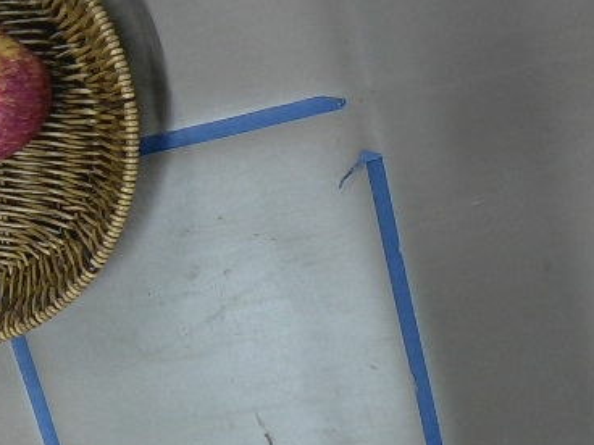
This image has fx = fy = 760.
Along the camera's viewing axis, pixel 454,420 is 45.3 centimetres out.
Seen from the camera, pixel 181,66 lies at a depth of 42.9 centimetres.
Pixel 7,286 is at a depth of 45.1 centimetres.
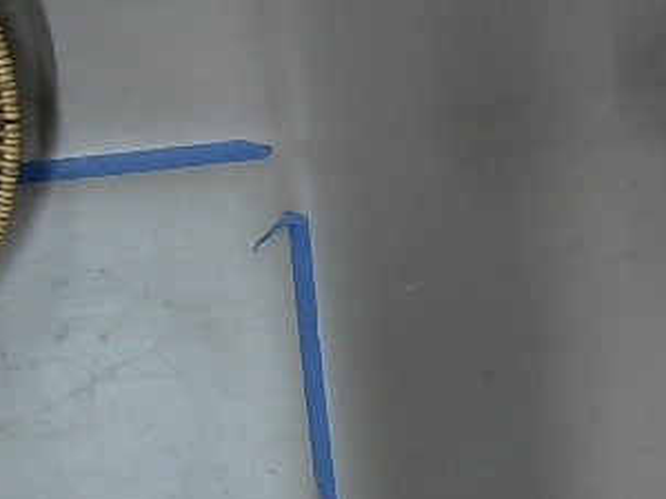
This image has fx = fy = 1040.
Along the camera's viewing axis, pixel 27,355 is 49.9 centimetres out.
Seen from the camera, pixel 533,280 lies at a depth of 49.9 centimetres.
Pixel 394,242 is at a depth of 49.4 centimetres.
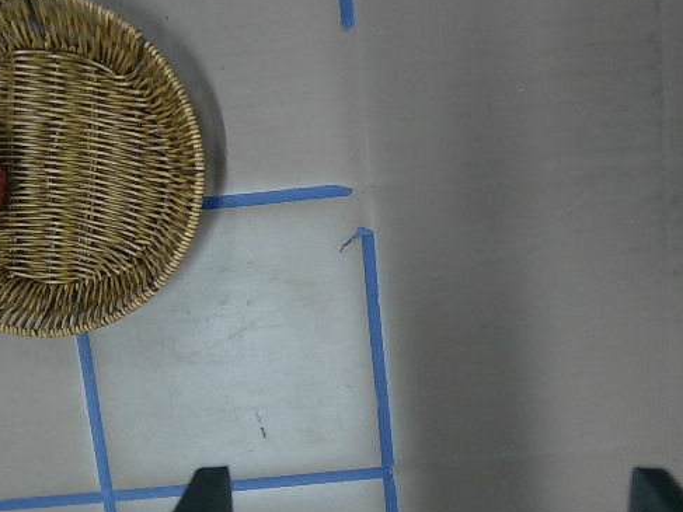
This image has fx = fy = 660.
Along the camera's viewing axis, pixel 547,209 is 50.7 centimetres out.
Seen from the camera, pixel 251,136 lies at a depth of 50.7 centimetres.
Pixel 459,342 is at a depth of 52.6 centimetres.
